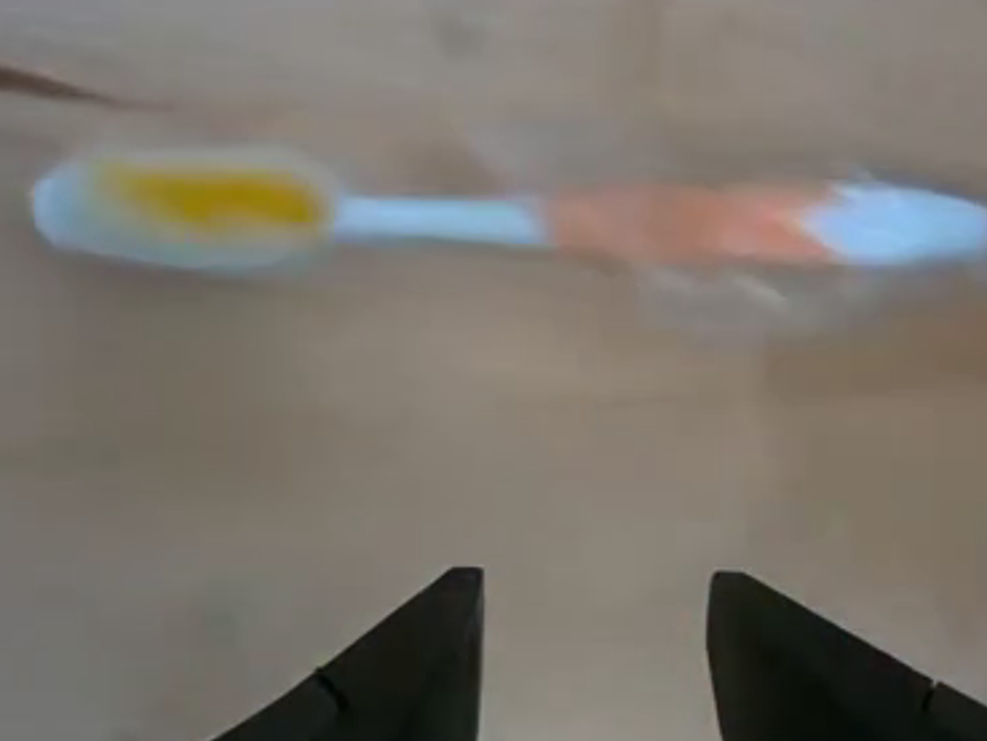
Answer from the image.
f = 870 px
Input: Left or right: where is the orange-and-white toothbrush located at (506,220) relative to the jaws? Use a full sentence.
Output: In this image, the orange-and-white toothbrush located at (506,220) sits on the gripper's left.
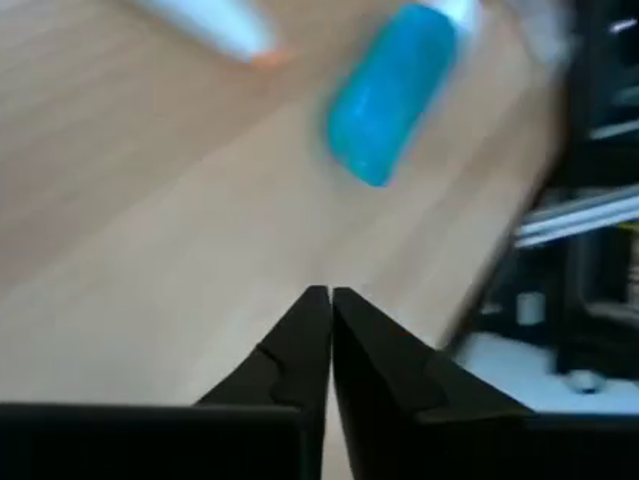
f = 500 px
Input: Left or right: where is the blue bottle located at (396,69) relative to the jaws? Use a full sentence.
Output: In this image, the blue bottle located at (396,69) sits on the gripper's right.
